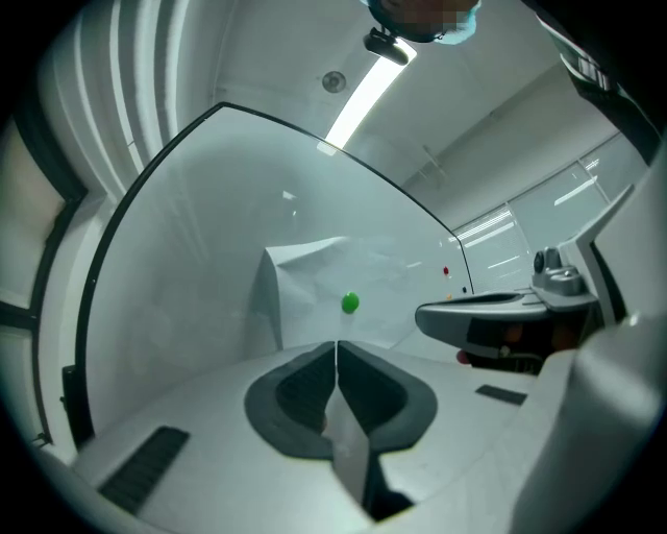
What is the distance between the camera and the sheet at <314, 287> (mm)? Reply in plain English. Answer: Close to 210 millimetres.
I'd like the distance from the camera to point <318, 276>. I need it in mm. Reply in plain English. Answer: About 220 millimetres.
How far away does point <240, 337> sit from the point where this was shot (mm)? Reply in plain English. Answer: Estimated at 149 millimetres.
What depth would a depth sensor at the camera report for point <455, 165> (mm)? Reply in plain English. Answer: About 1532 millimetres from the camera.
which is deeper point <335, 198> or point <296, 296>
Reply in plain English. Answer: Looks like point <335, 198>.
For this image, determine the depth of point <247, 284>. I need it in mm. Reply in plain English. Answer: 173 millimetres, roughly.
distance camera point <392, 147>
I need it in mm. Reply in plain English. Answer: About 1593 millimetres.
